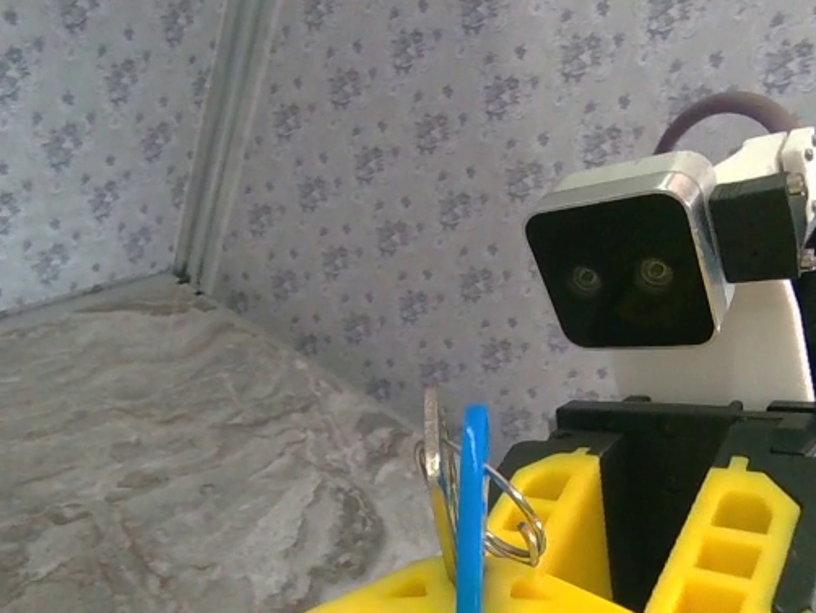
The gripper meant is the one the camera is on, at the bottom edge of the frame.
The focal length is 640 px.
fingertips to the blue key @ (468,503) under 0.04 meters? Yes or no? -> yes
